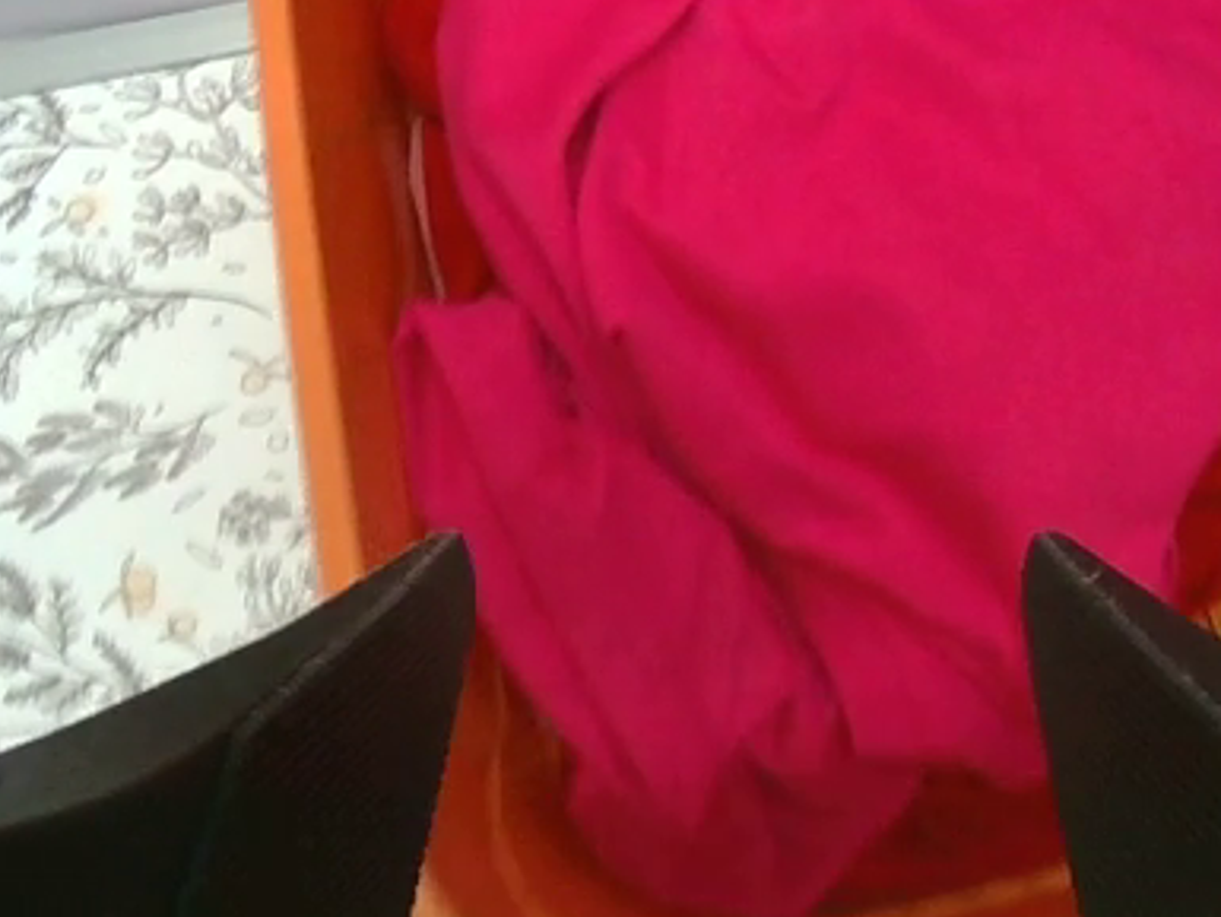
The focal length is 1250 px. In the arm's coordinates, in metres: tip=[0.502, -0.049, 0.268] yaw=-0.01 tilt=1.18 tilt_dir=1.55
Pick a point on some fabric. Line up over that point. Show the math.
Fabric: at (870, 39)
Where the gripper would land: (729, 679)
Error right in the picture ~ 0.032 m
Error up in the picture ~ 0.145 m
Picture right, in the arm's axes = (cos(yaw), sin(yaw)) = (cos(-0.01), sin(-0.01)) = (1.000, -0.010)
Picture up, in the arm's axes = (-sin(yaw), cos(yaw)) = (0.010, 1.000)
Move = error right * picture right + error up * picture up = 0.032 * (1.000, -0.010) + 0.145 * (0.010, 1.000) = (0.033, 0.145) m
Target = tip + move = (0.502, -0.049) + (0.033, 0.145) = (0.535, 0.096) m
Length of the move = sqrt(0.033**2 + 0.145**2) = 0.149 m
Already lined up (within 0.02 m)? 0.149 >= 0.02, so no
